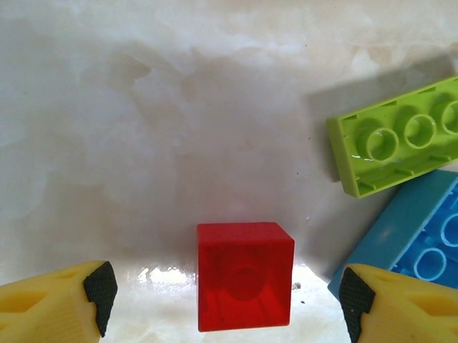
Operator: If the gripper's fingertips can travel only 3 centimeters, is the blue lego at pixel (418, 239) out of reach? True or false?
Robot: true
Operator: in this photo, which way does the blue lego at pixel (418, 239) have to slide to end up at the small red lego at pixel (245, 284): right or left?
Robot: left
Operator: In camera terms, the target is the small red lego at pixel (245, 284): what left/right, up/down and forward/back move should the lime lego at pixel (397, 136) make to get there? Measure in centimeters. Roughly is fine.
Robot: 6 left; 5 down; 1 back
